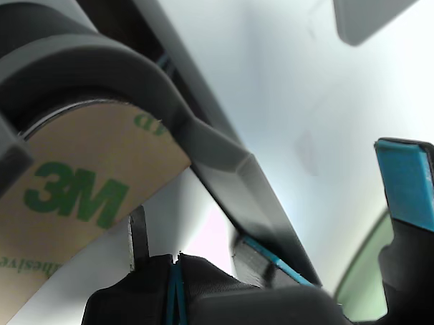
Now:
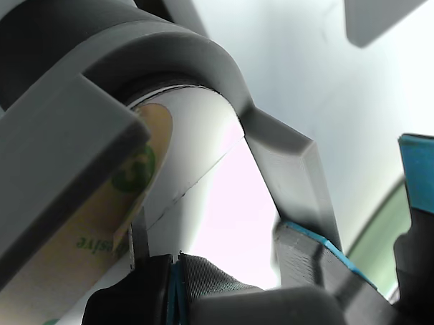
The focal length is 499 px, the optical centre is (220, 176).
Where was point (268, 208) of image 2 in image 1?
[221, 224]
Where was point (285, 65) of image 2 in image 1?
[270, 67]
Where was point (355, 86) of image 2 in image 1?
[351, 86]
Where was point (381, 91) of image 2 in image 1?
[381, 90]
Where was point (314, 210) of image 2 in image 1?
[266, 226]
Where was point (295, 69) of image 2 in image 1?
[282, 70]
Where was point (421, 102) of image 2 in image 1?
[426, 99]
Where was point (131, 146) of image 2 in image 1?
[14, 172]
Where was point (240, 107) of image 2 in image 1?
[174, 119]
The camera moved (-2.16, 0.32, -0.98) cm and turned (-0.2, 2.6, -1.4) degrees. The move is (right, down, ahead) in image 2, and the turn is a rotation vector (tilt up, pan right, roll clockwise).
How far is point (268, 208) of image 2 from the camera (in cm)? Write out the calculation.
Same point in image 1: (221, 224)
Lens distortion: small
With the camera's turn undone = (221, 224) rotated by (0.2, -2.6, 1.4) degrees = (197, 222)
Shift in x = 197 - 268 = -71 px
Pixels from centre = 197 - 220 = -23 px
Depth = (focal length * move right - pixels from centre * move ahead) / shift = (499 * (-2.16) - (-23) * (-0.98)) / (-71) = (-1077.84 - 22.54) / (-71) = -1100.38 / (-71) = 15.5 cm
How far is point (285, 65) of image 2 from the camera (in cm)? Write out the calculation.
Same point in image 1: (270, 67)
Lens distortion: small
With the camera's turn undone = (270, 67) rotated by (0.2, -2.6, 1.4) degrees = (250, 67)
Shift in x = 250 - 285 = -35 px
Pixels from centre = 250 - 220 = 30 px
Depth = (focal length * move right - pixels from centre * move ahead) / shift = (499 * (-2.16) - 30 * (-0.98)) / (-35) = (-1077.84 - (-29.4)) / (-35) = -1048.44 / (-35) = 30.0 cm
